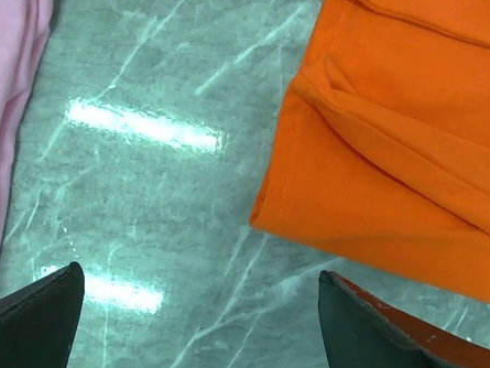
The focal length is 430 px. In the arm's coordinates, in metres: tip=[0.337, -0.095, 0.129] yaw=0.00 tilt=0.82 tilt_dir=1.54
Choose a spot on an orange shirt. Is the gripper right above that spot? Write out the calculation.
Orange shirt: pixel (420, 166)
Where the gripper would land: (202, 244)
Gap right in the image ≈ 0.130 m
Gap up in the image ≈ 0.048 m
Image right, in the arm's axes = (cos(yaw), sin(yaw)) = (cos(0.00), sin(0.00)) = (1.000, 0.000)
Image up, in the arm's axes = (-sin(yaw), cos(yaw)) = (0.000, 1.000)
Move = gap right × image right + gap up × image up = 0.130 × (1.000, 0.000) + 0.048 × (0.000, 1.000) = (0.130, 0.048) m
Goal = tip + move = (0.337, -0.095) + (0.130, 0.048) = (0.467, -0.047) m
Length of the move = √(0.130² + 0.048²) = 0.139 m
Lined up (within 0.02 m)? 0.139 ≥ 0.02, so no
